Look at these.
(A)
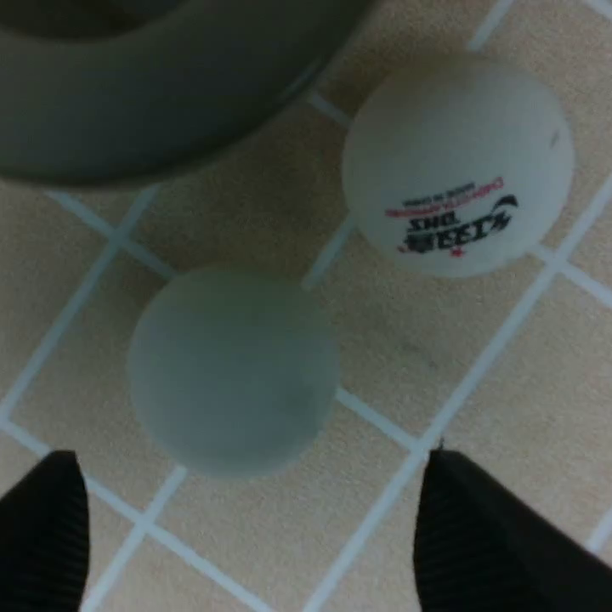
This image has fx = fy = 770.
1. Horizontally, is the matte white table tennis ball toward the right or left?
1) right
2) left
1
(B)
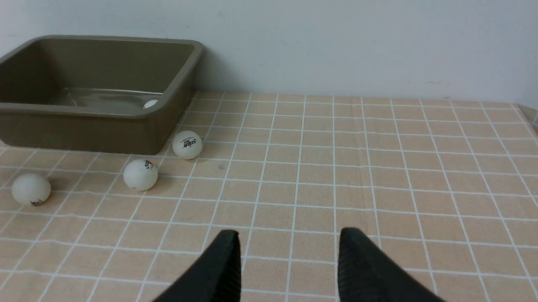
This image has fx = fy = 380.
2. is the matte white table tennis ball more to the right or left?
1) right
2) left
2
